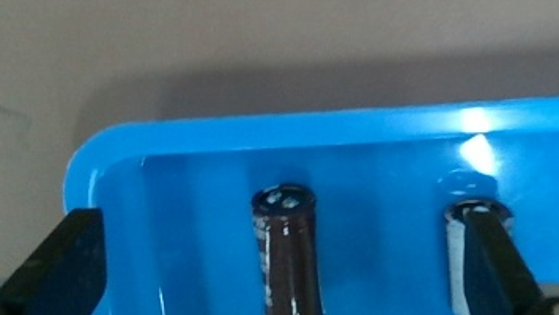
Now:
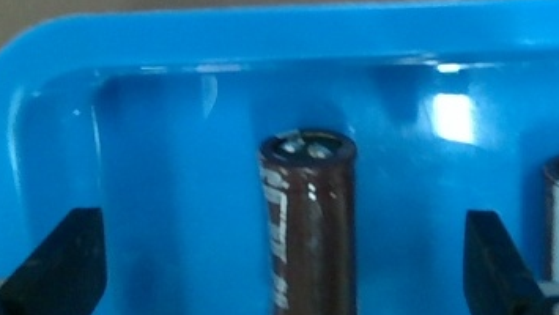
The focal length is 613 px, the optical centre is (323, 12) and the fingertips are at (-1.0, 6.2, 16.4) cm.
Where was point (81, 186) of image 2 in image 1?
[134, 229]
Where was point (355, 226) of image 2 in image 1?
[317, 251]
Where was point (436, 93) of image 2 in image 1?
[373, 162]
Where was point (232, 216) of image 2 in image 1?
[235, 247]
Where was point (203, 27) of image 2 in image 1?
[210, 134]
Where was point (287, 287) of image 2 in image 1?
[271, 292]
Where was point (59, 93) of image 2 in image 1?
[119, 171]
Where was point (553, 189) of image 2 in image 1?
[447, 226]
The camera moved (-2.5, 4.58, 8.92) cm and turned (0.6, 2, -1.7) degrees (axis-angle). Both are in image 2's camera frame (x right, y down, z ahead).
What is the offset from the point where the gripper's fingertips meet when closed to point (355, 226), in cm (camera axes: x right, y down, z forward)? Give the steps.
Match in image 1: (317, 251)
Lens distortion: small
With the camera's turn undone = (317, 251) rotated by (-0.6, -2, 1.7) degrees = (288, 258)
Disparity in x = 288 − 355 = -67 px
Pixels from centre = 288 − 323 = -35 px
Depth = (focal length × move right − pixels from centre × move ahead) / disparity = (613 × (-2.5) − (-35) × 8.92) / (-67) = (-1532.5 − (-312.2)) / (-67) = -1220.3 / (-67) = 18.2 cm
Right of the camera = (x − centre x) × depth / focal length = (355 − 323) × 18.2 / 613 = 1.0 cm
Down from the camera = (y − centre y) × depth / focal length = (226 − 12) × 18.2 / 613 = 6.4 cm
From the fingertips = (right, down, depth) − fingertips = (1.0, 6.4, 18.2) − (-1.0, 6.2, 16.4) = (2.0, 0.2, 1.8) cm
Between the fingers? no
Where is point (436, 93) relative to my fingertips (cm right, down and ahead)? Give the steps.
Match in image 1: (373, 162)
Lens distortion: small
With the camera's turn undone = (373, 162) rotated by (-0.6, -2, 1.7) degrees = (347, 170)
Disparity in x = 347 − 436 = -89 px
Pixels from centre = 347 − 323 = 24 px
Depth = (focal length × move right − pixels from centre × move ahead) / disparity = (613 × (-2.5) − 24 × 8.92) / (-89) = (-1532.5 − 214.08) / (-89) = -1746.58 / (-89) = 19.6 cm
Right of the camera = (x − centre x) × depth / focal length = (436 − 323) × 19.6 / 613 = 3.6 cm
Down from the camera = (y − centre y) × depth / focal length = (93 − 12) × 19.6 / 613 = 2.6 cm
From the fingertips = (right, down, depth) − fingertips = (3.6, 2.6, 19.6) − (-1.0, 6.2, 16.4) = (4.6, -3.6, 3.2) cm
Between the fingers? no
